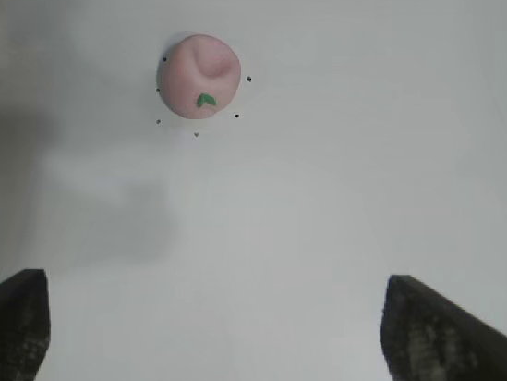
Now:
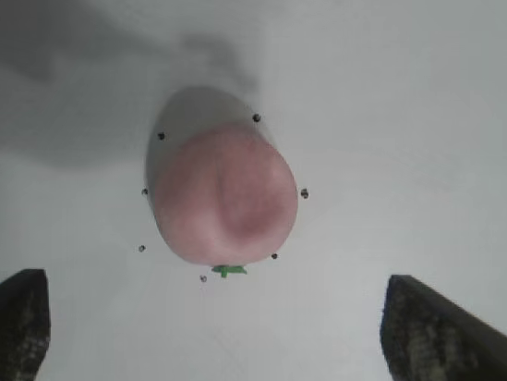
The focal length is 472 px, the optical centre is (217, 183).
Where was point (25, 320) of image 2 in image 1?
on the gripper
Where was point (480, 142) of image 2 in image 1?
[348, 41]
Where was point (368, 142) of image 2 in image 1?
[285, 50]
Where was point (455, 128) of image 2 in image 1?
[333, 36]
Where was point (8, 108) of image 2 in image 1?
[82, 57]
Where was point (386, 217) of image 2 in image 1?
[304, 88]
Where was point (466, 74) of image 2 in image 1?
[332, 9]
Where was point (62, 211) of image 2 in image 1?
[114, 108]
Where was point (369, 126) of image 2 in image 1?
[285, 41]
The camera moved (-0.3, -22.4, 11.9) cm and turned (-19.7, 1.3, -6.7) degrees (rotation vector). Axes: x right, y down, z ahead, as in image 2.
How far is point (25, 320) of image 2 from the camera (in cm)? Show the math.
Match in image 1: it moves with the camera, so can't triangulate
Depth by eye ≈ 10.7 cm
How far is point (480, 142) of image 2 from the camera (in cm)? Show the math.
Match in image 1: (348, 41)
Lens distortion: small
Without the rotation = (348, 41) rotated by (19.7, -1.3, 6.7) degrees = (388, -143)
Shift in y = -143 − 142 = -285 px
Pixels from centre = -143 − 183 = -326 px
Depth = (focal length × move down − pixels from centre × move ahead) ÷ shift = (472 × (-22.4) − (-326) × 11.9) ÷ (-285) = (-10572.8 − (-3879.4)) ÷ (-285) = -6693.4 ÷ (-285) = 23.5 cm
